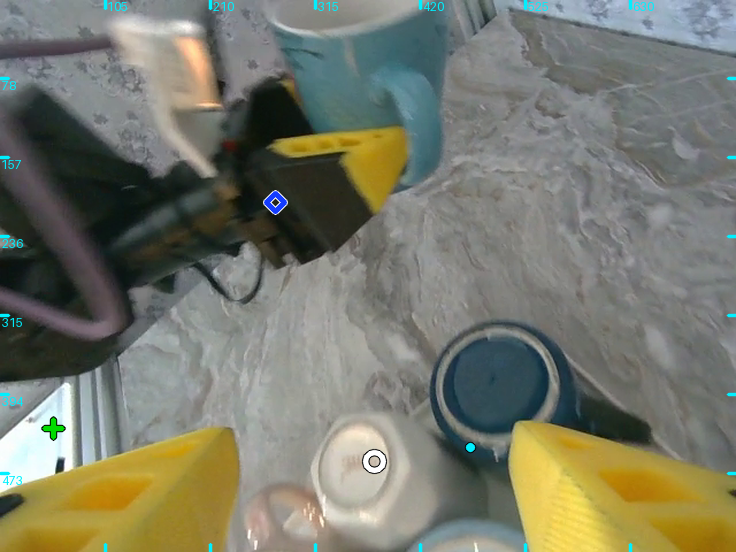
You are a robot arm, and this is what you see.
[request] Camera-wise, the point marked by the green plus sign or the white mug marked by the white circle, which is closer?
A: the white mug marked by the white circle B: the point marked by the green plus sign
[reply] A
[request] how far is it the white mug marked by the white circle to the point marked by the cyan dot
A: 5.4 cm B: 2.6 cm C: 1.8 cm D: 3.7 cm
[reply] A
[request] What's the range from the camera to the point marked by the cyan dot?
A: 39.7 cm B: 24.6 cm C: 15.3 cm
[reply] B
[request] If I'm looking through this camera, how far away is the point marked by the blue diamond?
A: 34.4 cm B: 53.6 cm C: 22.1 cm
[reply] C
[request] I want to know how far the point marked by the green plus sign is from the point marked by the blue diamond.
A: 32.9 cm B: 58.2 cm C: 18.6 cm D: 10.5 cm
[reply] B
